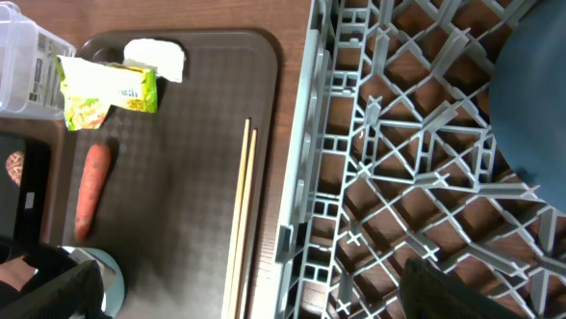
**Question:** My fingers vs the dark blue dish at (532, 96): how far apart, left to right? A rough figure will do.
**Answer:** 0.19 m to the right

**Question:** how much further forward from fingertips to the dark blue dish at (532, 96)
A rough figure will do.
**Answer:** About 0.14 m

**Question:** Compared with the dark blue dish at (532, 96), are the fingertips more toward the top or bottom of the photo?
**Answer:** Bottom

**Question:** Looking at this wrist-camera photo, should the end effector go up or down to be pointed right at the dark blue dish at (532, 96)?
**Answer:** Up

